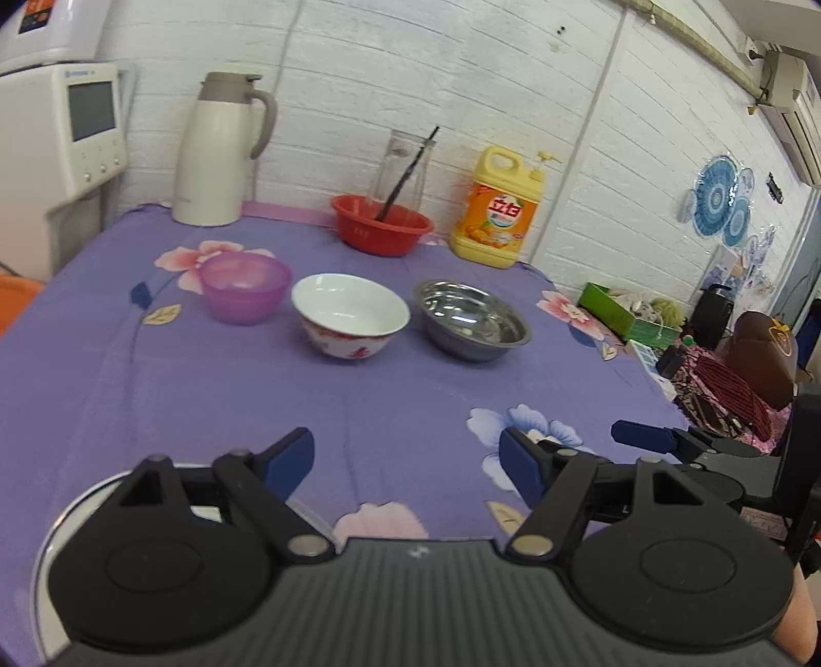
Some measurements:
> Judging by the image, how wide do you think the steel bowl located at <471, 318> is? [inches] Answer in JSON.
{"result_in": 4.9}
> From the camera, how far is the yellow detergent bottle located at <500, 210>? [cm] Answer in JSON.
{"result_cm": 69.3}
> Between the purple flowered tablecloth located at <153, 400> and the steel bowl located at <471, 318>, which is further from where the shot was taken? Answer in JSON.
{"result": "steel bowl"}
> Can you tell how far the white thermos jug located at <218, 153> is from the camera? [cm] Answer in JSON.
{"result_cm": 47.5}
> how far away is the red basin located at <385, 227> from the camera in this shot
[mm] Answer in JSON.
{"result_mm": 560}
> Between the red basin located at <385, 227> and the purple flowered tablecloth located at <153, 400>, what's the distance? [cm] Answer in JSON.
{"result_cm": 41.7}
